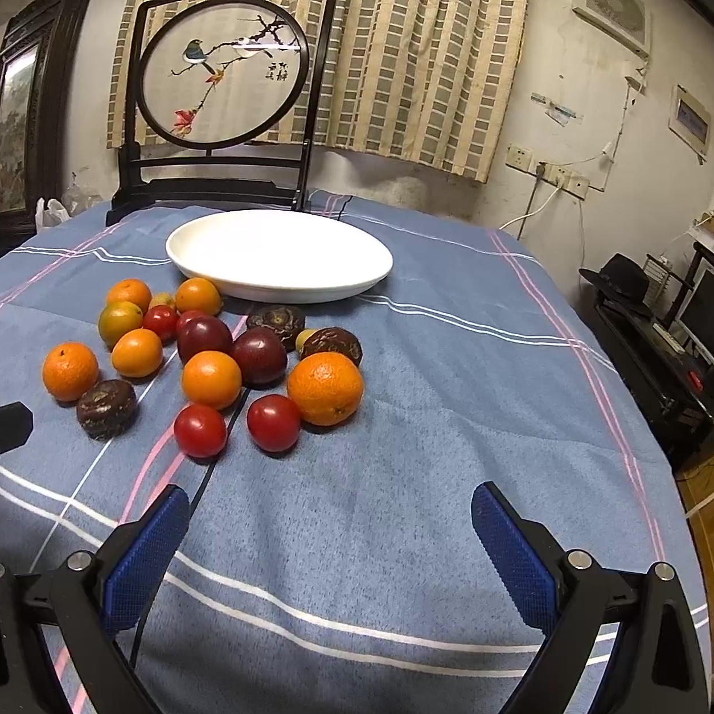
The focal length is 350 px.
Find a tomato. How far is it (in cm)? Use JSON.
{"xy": [274, 422], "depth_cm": 18.8}
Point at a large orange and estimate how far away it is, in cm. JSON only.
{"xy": [325, 386], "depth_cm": 19.7}
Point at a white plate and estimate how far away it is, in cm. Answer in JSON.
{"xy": [265, 255], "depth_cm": 39.2}
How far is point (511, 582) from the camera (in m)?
0.07
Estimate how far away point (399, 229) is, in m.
0.57
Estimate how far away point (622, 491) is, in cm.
18.9
